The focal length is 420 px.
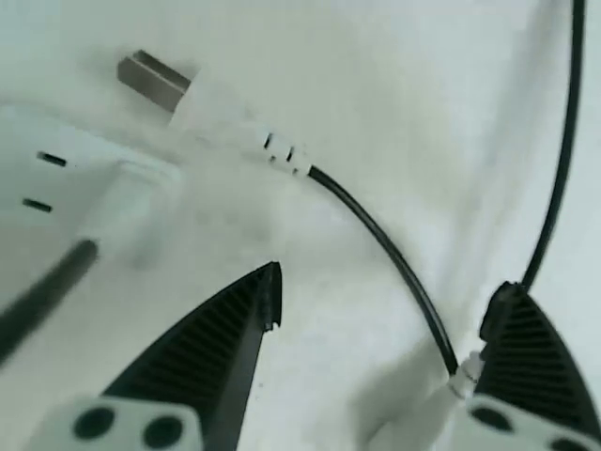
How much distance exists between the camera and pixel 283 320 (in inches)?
6.00

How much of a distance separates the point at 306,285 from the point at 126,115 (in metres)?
0.080

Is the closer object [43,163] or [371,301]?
[43,163]

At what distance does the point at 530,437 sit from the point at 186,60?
126 mm

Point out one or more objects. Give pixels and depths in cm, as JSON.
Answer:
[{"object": "table", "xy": [376, 76], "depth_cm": 13.4}, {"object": "socket", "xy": [56, 179], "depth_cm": 12.9}, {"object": "plug", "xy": [211, 104], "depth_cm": 13.2}]

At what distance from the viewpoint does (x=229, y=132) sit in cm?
13.6

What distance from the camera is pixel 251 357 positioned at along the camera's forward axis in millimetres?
113

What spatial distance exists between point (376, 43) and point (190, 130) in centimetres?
6.4

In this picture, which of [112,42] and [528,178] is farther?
[528,178]

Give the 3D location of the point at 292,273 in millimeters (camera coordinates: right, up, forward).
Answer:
(-6, -17, 149)

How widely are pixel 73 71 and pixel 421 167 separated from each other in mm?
111

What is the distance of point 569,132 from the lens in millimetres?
144

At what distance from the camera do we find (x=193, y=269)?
143 millimetres

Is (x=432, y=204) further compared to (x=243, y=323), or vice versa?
(x=432, y=204)

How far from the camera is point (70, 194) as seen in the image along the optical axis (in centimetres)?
13.0

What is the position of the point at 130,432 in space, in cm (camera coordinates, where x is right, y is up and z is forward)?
(-3.1, -3.5, 7.3)

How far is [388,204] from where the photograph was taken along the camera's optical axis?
145mm

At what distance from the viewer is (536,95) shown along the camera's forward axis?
5.55 inches
